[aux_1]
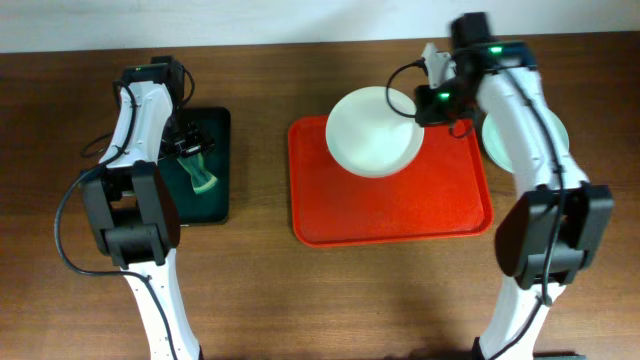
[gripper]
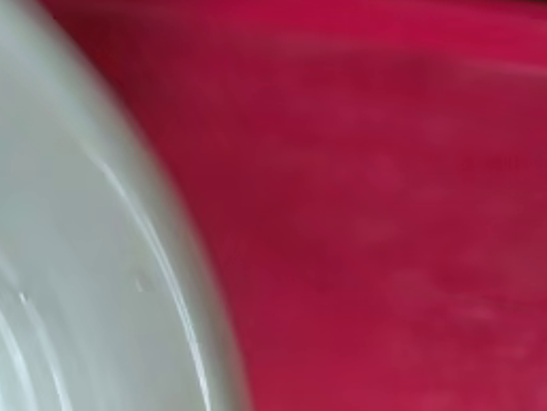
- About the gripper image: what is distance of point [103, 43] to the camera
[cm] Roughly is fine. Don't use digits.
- twenty-five centimetres
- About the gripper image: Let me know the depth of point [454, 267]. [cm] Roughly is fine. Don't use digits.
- twenty-two centimetres
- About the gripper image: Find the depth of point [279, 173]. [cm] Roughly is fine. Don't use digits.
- twenty-three centimetres
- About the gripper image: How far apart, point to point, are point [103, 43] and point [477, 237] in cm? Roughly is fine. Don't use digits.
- fourteen centimetres
